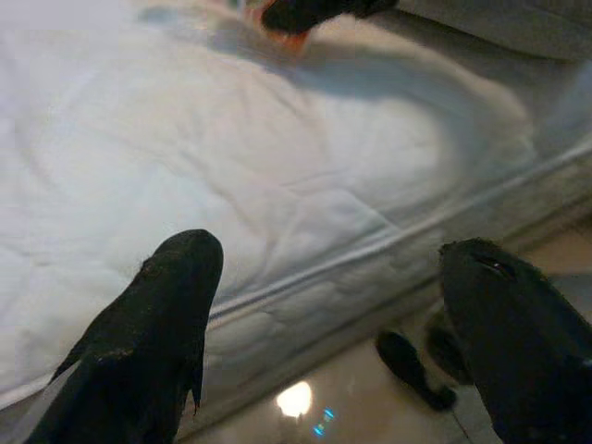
> Determine whether the spot at pixel 86,167 is located at a distance greater than 20 cm from the camera. (Y/N)
Y
> Camera distance of the spot at pixel 289,153? Answer in cm.
about 30.2 cm
> How far from the camera would you say the spot at pixel 219,47 is? Answer in cm.
about 33.3 cm
> How far away does the spot at pixel 277,139 sit from the point where this was shot? Answer in cm.
about 30.3 cm
> Estimate the distance from the camera to the spot at pixel 120,20. Answer in cm.
about 34.5 cm
> Let me know the depth of the spot at pixel 293,110. Answer in cm.
about 31.2 cm
> What's the z-distance of the spot at pixel 377,268 from the camera? Answer in cm.
about 37.6 cm
